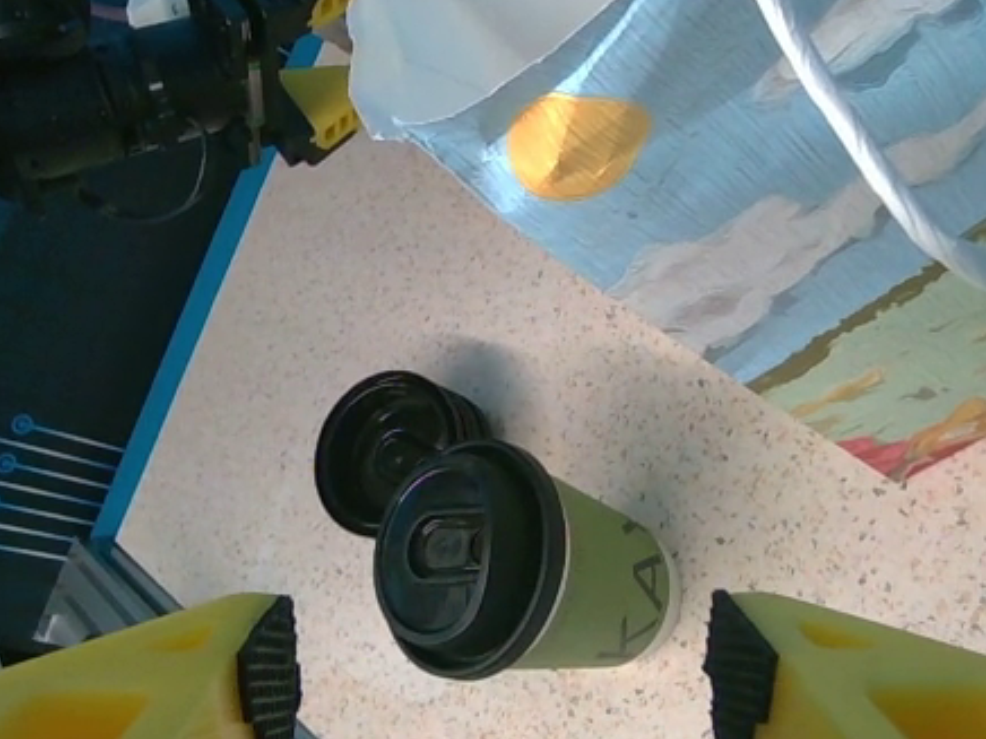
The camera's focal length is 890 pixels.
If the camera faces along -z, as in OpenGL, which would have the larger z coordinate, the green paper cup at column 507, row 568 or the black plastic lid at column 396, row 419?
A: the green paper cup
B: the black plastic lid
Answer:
A
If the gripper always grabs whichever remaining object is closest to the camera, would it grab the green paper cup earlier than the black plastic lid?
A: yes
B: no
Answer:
A
